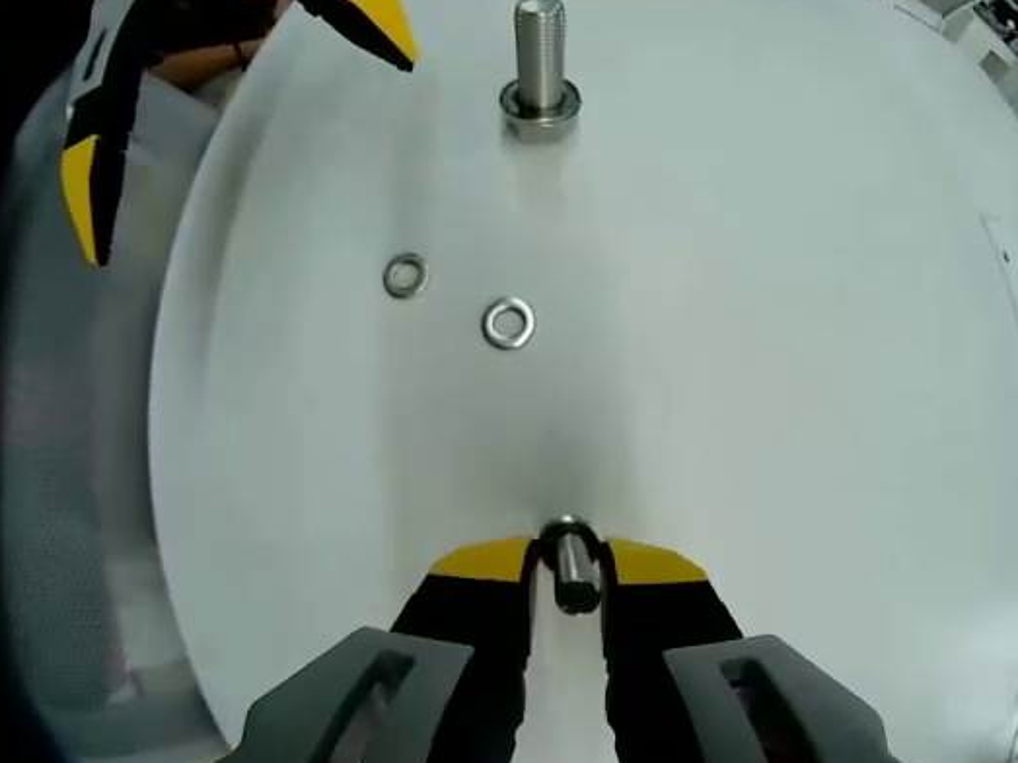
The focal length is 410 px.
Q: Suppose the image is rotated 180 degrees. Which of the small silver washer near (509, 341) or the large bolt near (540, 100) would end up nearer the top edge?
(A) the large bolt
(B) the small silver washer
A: B
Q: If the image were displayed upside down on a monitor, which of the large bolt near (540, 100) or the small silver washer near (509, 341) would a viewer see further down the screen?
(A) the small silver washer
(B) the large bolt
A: B
